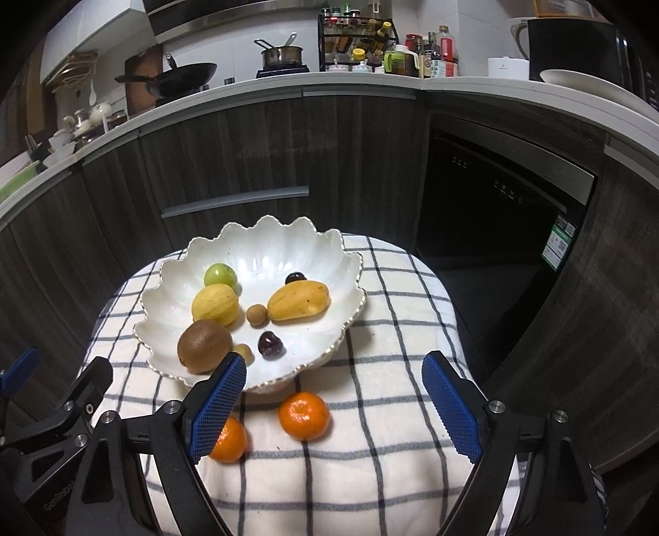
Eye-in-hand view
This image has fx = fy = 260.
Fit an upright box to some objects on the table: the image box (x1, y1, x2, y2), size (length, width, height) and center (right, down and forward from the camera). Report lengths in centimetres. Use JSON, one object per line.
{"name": "orange tangerine", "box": [278, 392, 330, 441], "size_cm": [4.2, 4.2, 3.3], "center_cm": [-2.2, 13.6, 19.9]}

